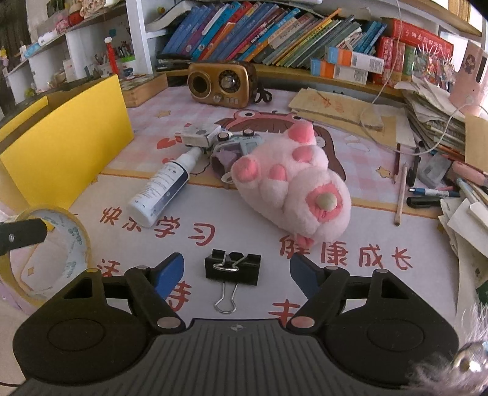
the white spray bottle seen at x=163, y=189 width, estimated: 3.1 cm.
Distance (the black binder clip seen at x=232, y=269, the white spray bottle seen at x=163, y=189): 10.6 cm.
Euclidean distance the pink plush paw seen at x=292, y=180 to the gold radio seen at x=222, y=84: 29.2 cm.
camera proximity the black binder clip seen at x=232, y=269 vs the gold radio seen at x=222, y=84: The black binder clip.
more remote of the pink plush paw seen at x=292, y=180 and the white spray bottle seen at x=163, y=189: The white spray bottle.
